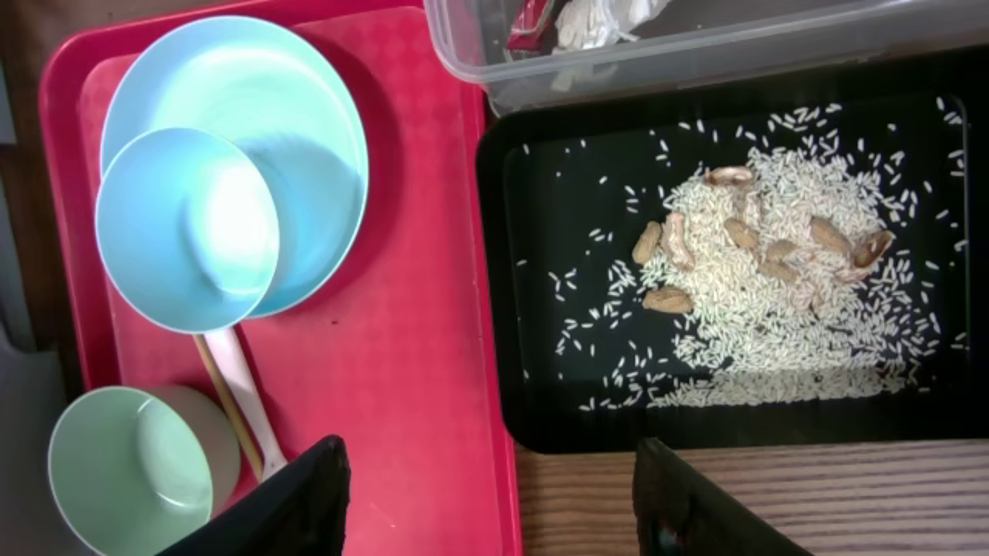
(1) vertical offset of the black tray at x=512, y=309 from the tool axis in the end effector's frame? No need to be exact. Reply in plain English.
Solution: It's 74 mm down in the gripper's frame.
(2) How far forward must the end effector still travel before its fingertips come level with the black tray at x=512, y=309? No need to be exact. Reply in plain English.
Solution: I'd say 199 mm.
